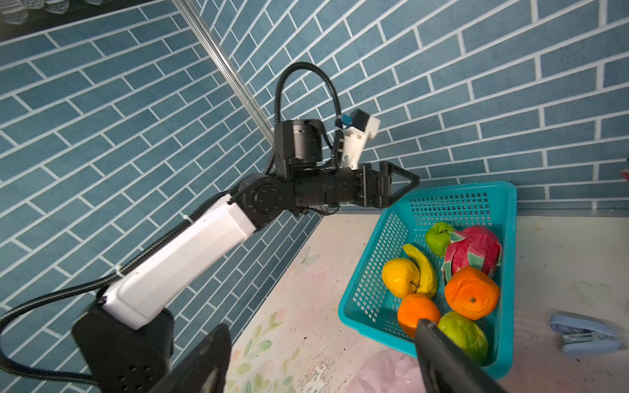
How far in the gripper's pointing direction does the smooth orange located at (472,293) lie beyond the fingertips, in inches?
7.5 inches
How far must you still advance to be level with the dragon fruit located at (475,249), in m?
0.258 metres
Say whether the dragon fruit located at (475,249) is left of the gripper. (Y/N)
N
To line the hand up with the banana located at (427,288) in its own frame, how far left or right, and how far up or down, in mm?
right by 221 millimetres and down by 255 millimetres
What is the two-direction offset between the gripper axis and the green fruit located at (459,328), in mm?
right by 215 millimetres and down by 219 millimetres
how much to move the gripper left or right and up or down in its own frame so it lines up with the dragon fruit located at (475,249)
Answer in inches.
right by 11.1 inches and down by 6.1 inches
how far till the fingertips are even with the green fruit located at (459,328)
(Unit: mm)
158 millimetres
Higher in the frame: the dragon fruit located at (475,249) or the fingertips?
the dragon fruit located at (475,249)
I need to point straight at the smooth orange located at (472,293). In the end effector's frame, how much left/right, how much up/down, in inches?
right by 9.6 inches and down by 7.3 inches
